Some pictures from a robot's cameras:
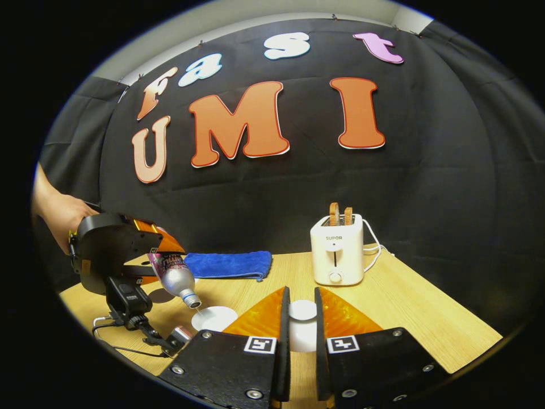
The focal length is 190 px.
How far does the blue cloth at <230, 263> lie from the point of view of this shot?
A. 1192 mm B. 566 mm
B
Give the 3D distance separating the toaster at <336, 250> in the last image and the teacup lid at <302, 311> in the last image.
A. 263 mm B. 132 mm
A
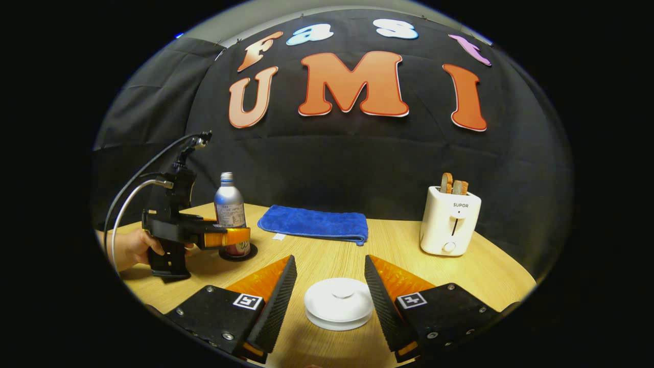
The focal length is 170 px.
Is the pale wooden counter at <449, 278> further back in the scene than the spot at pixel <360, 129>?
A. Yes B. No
B
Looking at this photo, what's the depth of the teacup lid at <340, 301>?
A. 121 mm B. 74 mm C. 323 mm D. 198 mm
A
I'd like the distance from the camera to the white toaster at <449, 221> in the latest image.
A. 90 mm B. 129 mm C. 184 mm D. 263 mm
D
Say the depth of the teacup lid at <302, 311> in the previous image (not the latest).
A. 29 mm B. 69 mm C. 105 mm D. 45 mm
C
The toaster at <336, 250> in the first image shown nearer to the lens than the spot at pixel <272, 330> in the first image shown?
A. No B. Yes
A
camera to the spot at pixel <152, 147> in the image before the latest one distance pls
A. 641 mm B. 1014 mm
A
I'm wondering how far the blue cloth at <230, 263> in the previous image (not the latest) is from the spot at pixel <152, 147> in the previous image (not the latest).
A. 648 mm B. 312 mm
A
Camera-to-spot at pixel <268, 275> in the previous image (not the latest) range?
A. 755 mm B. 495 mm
B
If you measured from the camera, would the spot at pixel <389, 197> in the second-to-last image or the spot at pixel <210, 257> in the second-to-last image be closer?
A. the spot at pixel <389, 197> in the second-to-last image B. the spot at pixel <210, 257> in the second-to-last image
A
